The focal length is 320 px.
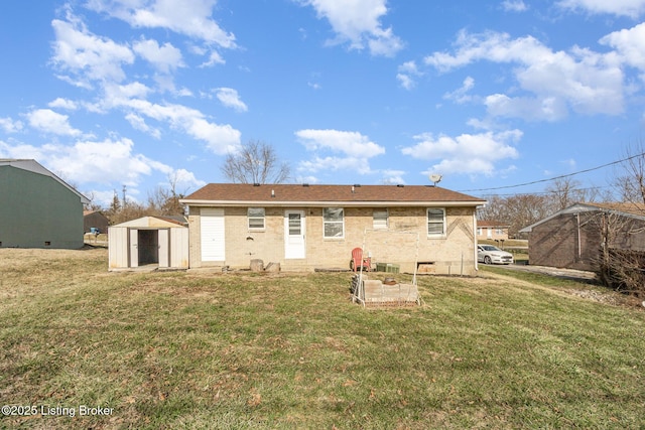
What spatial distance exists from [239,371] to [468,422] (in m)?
2.95

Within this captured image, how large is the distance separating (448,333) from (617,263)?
10.5m

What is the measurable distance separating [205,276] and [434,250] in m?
9.81

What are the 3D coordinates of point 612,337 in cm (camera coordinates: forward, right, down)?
(680, 617, 262)

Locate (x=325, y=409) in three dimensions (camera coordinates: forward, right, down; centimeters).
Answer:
(374, 3, 228)

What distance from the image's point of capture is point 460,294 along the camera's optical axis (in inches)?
380

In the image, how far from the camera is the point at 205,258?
43.0ft

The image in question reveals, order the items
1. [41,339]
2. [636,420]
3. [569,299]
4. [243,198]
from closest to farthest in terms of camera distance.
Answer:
[636,420] < [41,339] < [569,299] < [243,198]

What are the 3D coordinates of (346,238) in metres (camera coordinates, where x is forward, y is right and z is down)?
(14.14, 1.05, 1.03)

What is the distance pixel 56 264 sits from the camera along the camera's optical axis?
1398cm

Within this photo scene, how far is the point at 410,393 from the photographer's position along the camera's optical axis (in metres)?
4.13

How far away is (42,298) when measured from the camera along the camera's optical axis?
7969 mm

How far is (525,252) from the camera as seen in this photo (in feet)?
118

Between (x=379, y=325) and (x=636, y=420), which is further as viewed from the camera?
(x=379, y=325)

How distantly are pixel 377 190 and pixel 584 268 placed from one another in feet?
54.1

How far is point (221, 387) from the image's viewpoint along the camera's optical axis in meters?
4.08

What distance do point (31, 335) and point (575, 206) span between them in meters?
27.9

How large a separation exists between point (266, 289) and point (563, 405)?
7017mm

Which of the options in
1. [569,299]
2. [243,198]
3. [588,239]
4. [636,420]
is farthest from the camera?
[588,239]

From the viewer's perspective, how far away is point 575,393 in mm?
4395

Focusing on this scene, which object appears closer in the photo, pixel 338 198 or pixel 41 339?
pixel 41 339

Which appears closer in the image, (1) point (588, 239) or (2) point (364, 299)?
(2) point (364, 299)

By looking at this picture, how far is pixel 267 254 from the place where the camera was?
44.6 ft
